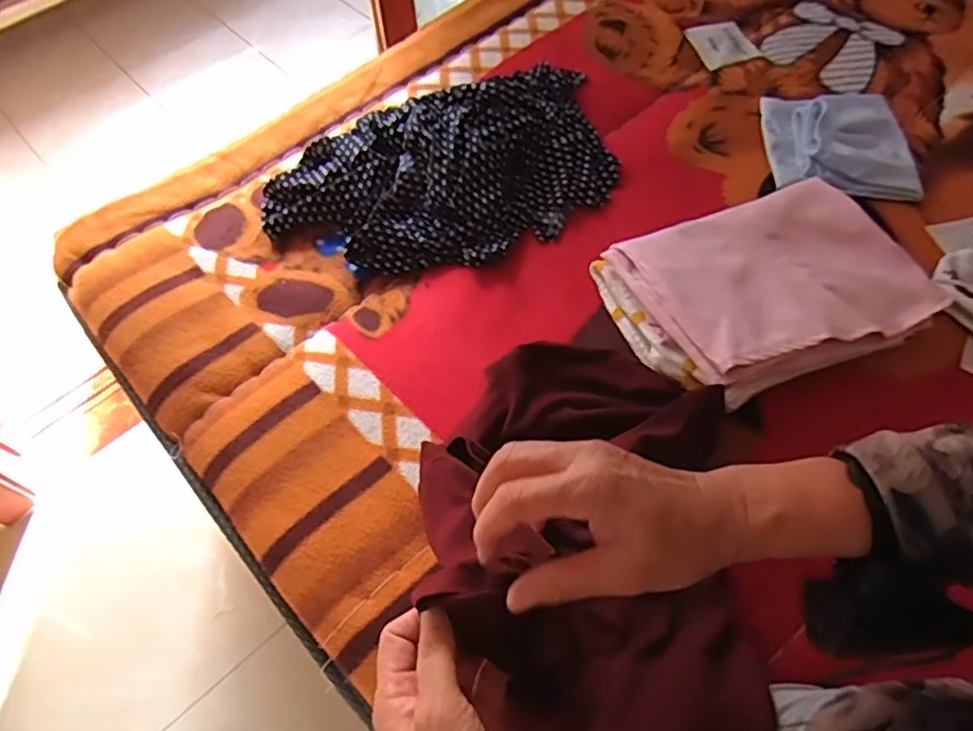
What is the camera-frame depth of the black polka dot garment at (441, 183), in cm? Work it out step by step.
Opposite edges: (272, 240), (598, 131)
True size across the line of sight ≈ 36.9 cm
Apparent size = √((598 − 272)² + (240 − 131)²) = 344 px
Focal length ≈ 650 px
Depth = focal length × true size ÷ apparent size = 650 × 36.9 ÷ 344 = 69.7 cm
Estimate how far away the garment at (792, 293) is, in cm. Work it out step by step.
Opposite edges: (634, 353), (904, 248)
True size across the line of sight ≈ 26.7 cm
Apparent size = √((904 − 634)² + (353 − 248)²) = 290 px
Depth = focal length × true size ÷ apparent size = 650 × 26.7 ÷ 290 = 59.8 cm
